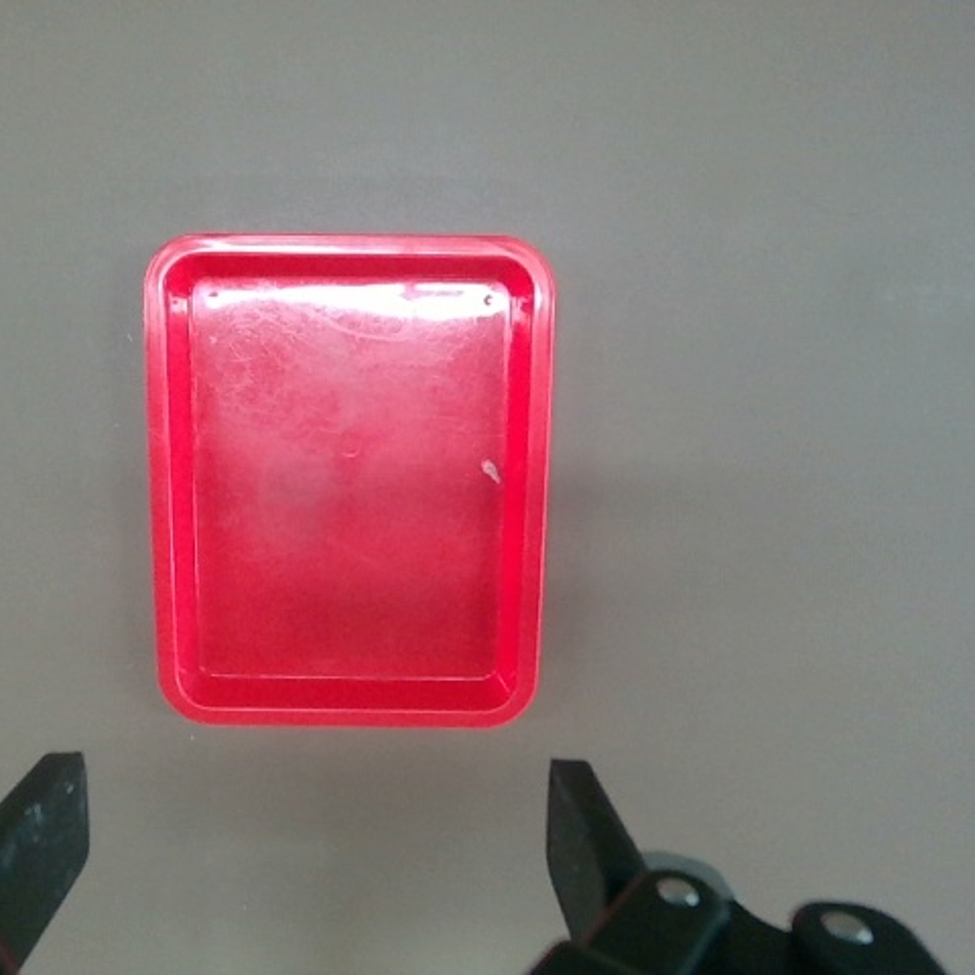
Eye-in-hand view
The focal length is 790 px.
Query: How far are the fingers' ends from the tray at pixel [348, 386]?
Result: 400 mm
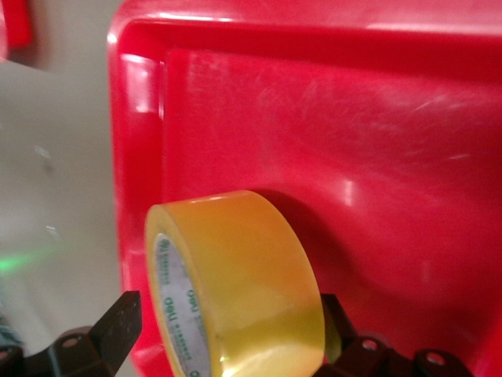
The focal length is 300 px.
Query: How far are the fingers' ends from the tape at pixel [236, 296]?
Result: 54 mm
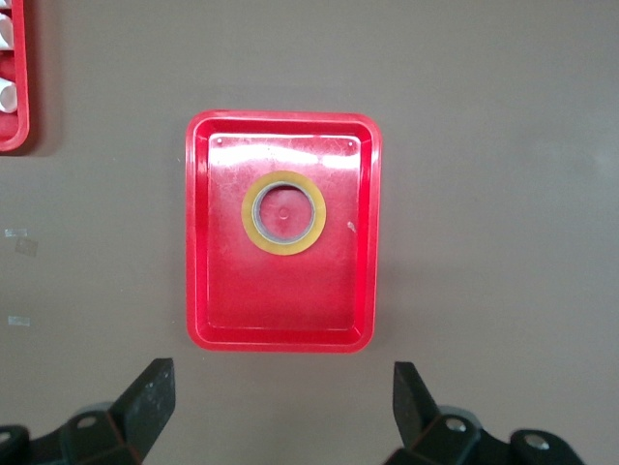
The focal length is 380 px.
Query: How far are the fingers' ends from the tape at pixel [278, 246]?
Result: 341 mm
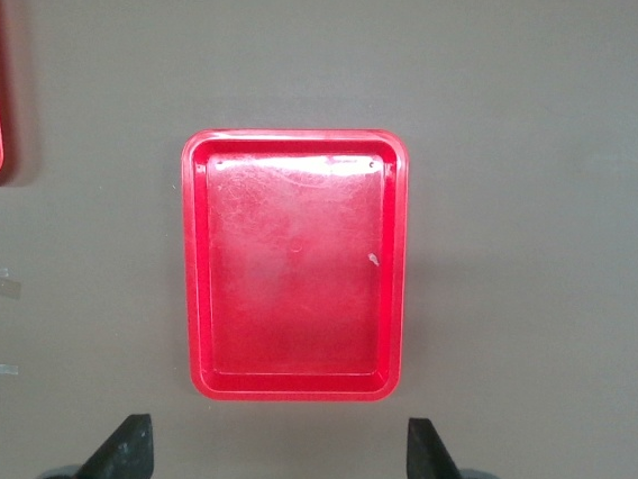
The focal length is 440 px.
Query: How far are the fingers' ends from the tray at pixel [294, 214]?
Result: 401 mm
